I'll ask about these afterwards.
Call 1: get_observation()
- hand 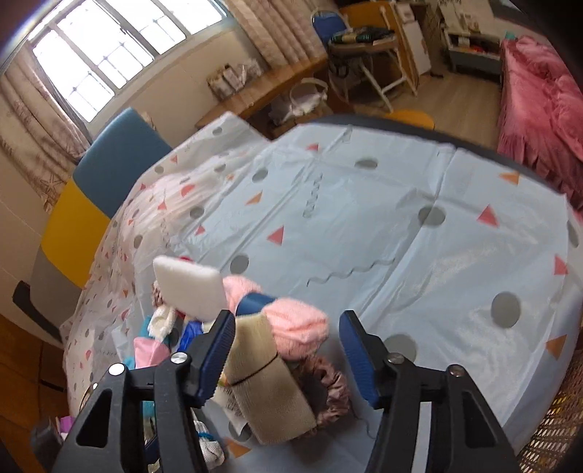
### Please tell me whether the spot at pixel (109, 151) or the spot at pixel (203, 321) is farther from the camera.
The spot at pixel (109, 151) is further.

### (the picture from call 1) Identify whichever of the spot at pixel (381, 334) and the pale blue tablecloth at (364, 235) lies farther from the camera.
That would be the pale blue tablecloth at (364, 235).

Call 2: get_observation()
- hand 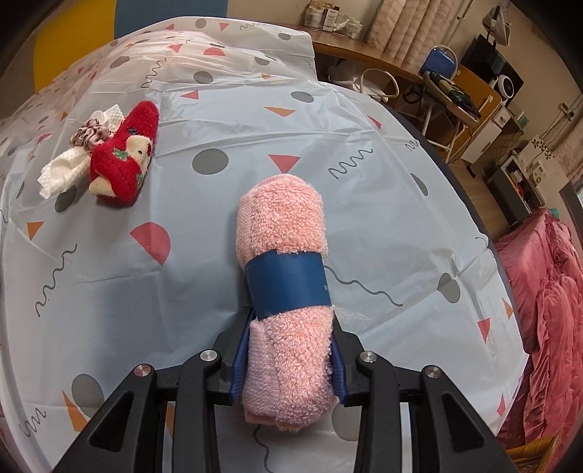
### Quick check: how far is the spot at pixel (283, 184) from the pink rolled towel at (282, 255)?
About 4.1 cm, straight-line.

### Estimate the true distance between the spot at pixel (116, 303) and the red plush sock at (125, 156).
About 10.2 cm apart.

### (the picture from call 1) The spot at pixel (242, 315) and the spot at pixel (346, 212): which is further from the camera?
The spot at pixel (346, 212) is deeper.

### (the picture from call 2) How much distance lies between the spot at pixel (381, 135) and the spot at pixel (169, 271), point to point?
approx 27.1 cm

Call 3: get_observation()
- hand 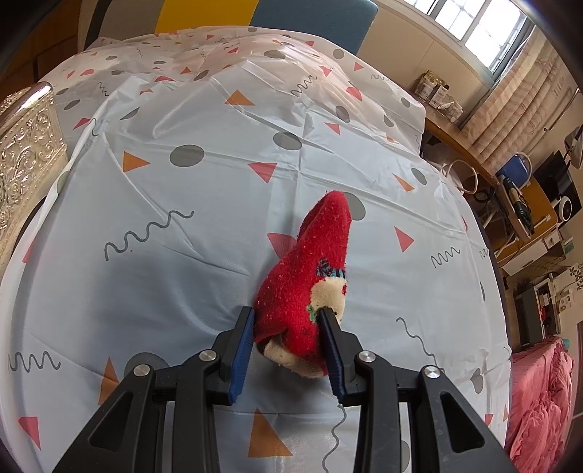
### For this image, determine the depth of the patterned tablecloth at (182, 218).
Somewhere near 13.8 cm.

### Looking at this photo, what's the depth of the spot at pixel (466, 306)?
The depth is 18.1 cm.

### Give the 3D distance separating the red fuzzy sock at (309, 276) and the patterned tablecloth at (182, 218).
Somewhere around 9.4 cm.

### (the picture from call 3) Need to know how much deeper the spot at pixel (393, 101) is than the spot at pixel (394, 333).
27.3 cm farther.

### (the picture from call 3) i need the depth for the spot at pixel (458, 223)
Approximately 24.7 cm.

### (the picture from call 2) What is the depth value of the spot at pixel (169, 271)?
Its depth is about 12.4 cm.

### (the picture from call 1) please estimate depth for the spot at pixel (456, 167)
Close to 19.2 cm.

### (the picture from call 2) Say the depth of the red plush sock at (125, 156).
Depth: 11.9 cm.

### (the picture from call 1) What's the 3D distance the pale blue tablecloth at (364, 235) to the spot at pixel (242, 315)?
Looks like 14.1 cm.

